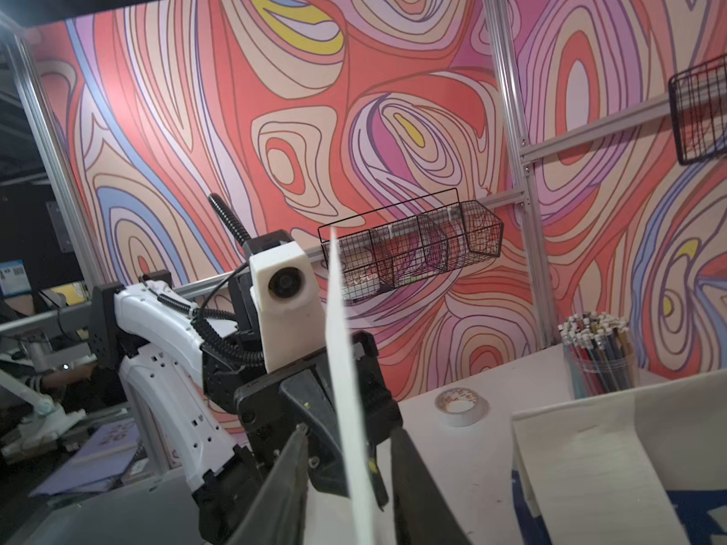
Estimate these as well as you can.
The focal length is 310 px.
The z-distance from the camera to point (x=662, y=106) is 480mm.
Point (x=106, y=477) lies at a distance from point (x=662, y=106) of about 1249mm.
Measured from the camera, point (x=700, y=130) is 477mm away.
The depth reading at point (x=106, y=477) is 670mm.
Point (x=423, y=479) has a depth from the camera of 72mm.
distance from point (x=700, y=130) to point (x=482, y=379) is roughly 552mm
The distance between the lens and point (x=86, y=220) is 637mm.
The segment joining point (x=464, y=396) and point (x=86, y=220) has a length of 889mm.
